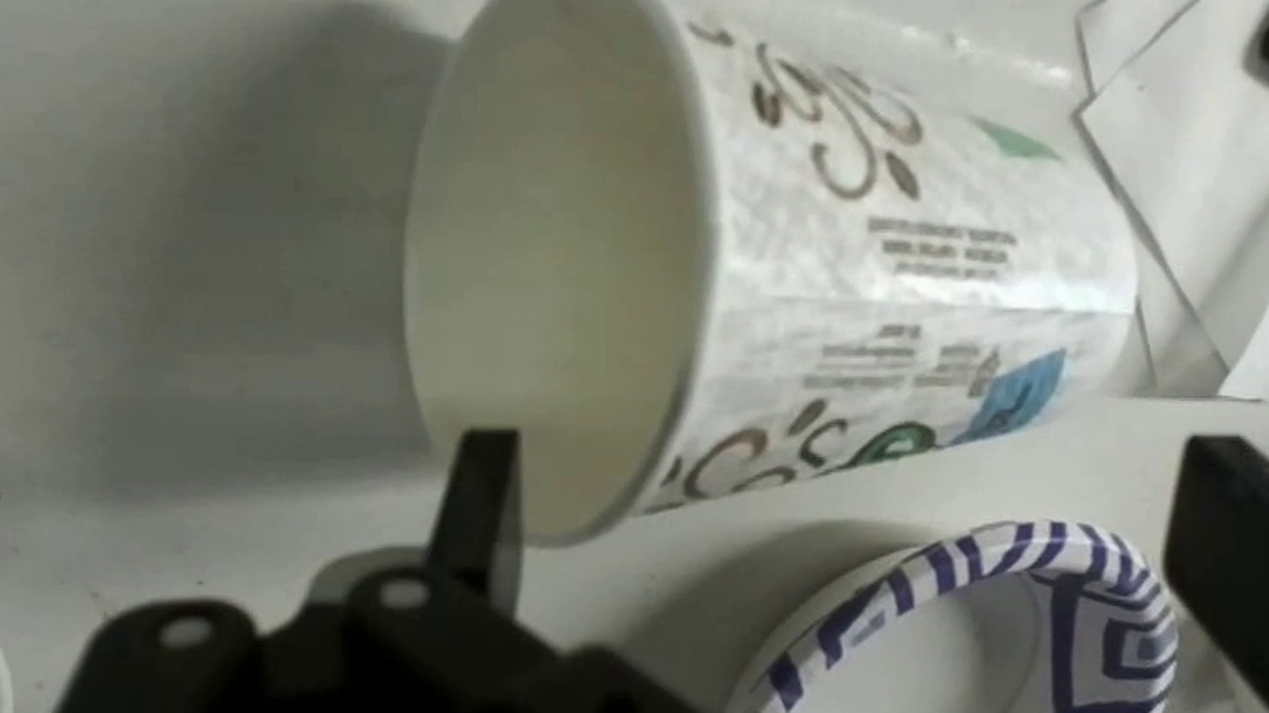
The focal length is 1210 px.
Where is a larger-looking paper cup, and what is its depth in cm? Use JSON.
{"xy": [771, 279], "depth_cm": 15.3}
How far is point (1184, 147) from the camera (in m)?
0.291
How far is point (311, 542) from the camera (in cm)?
24.5
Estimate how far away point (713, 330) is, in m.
0.148
